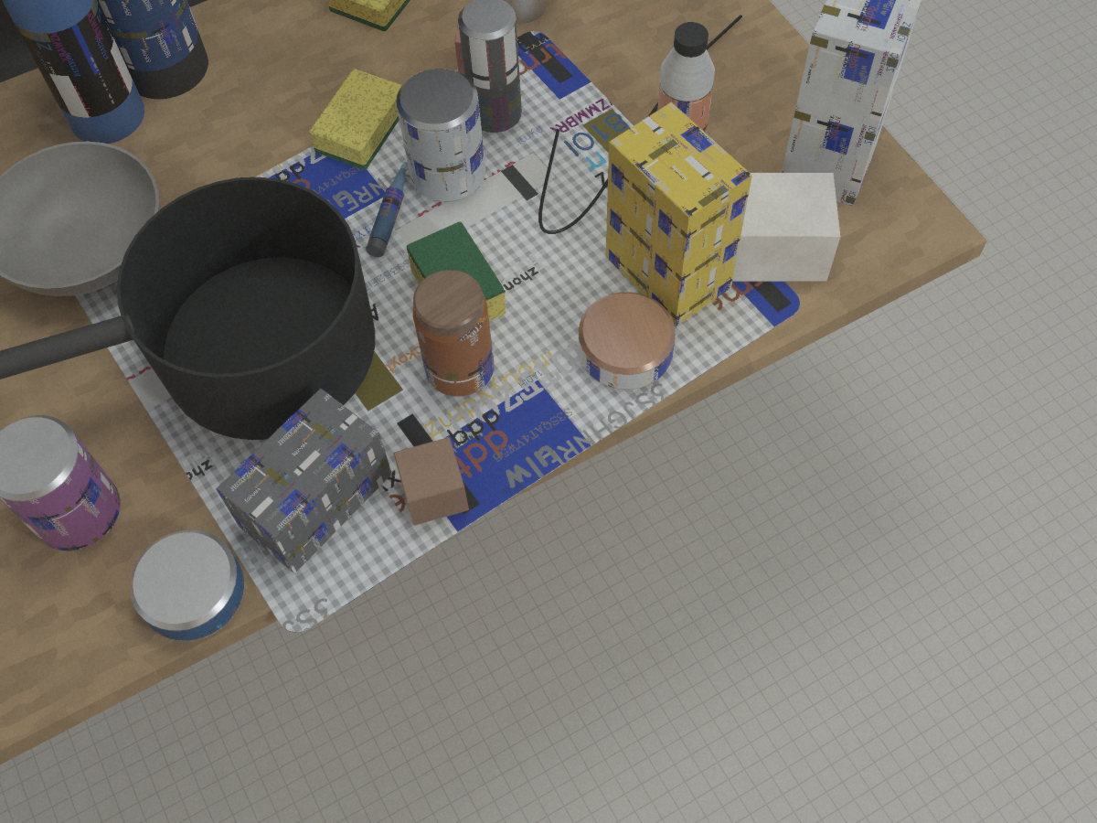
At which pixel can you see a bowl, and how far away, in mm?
[72, 217], 1198 mm

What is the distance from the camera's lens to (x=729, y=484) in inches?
67.51

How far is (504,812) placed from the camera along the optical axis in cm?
151.4

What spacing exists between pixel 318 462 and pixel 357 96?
426mm

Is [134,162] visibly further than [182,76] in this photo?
No

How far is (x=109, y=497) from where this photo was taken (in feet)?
3.371

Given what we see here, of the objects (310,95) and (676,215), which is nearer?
(676,215)

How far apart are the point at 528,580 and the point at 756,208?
2.353 feet

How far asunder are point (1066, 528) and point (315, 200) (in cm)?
113.2

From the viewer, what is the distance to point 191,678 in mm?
1602

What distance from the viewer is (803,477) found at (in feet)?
5.632

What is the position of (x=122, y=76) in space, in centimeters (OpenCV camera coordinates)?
(-41.3, -32.5, 120.8)

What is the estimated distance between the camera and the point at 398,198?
1186mm

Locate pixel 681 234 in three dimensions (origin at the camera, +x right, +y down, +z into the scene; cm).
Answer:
(10.8, -14.4, 101.2)

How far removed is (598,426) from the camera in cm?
108.2

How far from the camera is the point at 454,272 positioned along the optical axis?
1022mm

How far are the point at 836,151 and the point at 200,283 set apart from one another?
59.8 centimetres

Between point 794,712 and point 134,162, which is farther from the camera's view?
point 794,712
